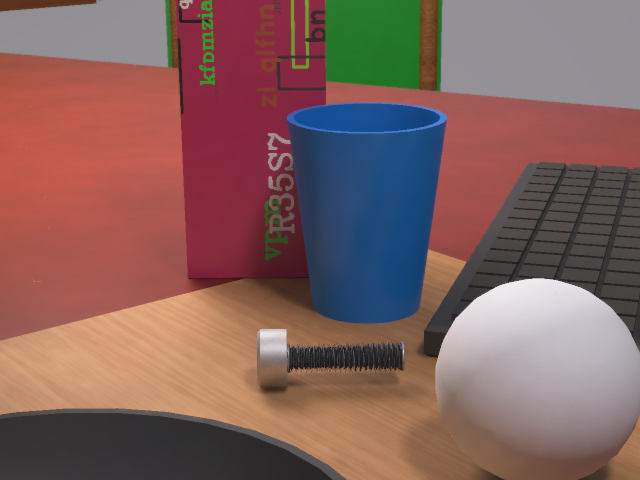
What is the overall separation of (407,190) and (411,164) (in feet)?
0.038

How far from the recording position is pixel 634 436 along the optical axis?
431 mm

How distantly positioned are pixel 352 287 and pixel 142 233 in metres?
0.185

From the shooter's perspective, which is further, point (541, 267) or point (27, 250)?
point (27, 250)

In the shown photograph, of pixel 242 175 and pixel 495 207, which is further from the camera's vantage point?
pixel 495 207

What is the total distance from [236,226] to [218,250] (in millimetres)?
15

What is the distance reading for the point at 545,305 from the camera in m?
0.375

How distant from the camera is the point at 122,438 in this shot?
0.342m

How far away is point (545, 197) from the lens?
679 mm

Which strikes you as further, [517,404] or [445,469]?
[445,469]

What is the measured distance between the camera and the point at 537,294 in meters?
0.379

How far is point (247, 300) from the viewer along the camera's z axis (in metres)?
0.571

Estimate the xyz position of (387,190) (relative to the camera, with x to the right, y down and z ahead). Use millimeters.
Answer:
(29, -21, 516)

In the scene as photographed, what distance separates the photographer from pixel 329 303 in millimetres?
544

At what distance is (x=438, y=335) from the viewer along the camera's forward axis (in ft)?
1.632

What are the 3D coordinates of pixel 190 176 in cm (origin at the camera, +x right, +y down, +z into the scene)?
(-6.2, -3.1, 58.6)

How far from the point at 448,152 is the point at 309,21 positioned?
318 mm
